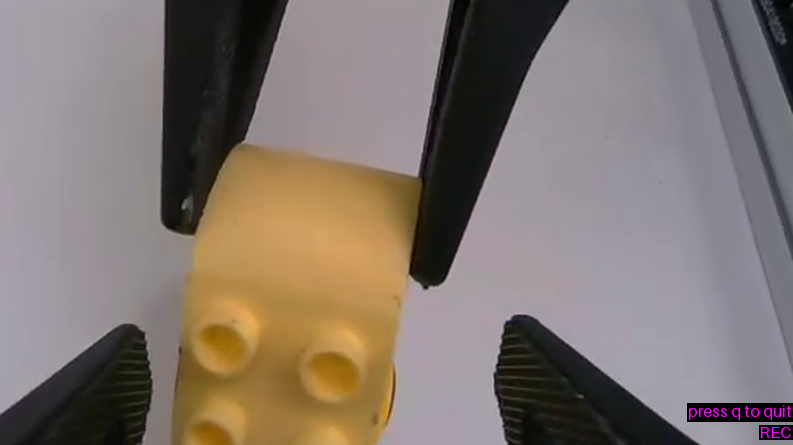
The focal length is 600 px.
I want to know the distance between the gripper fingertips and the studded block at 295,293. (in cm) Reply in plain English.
I estimate 1.9 cm.
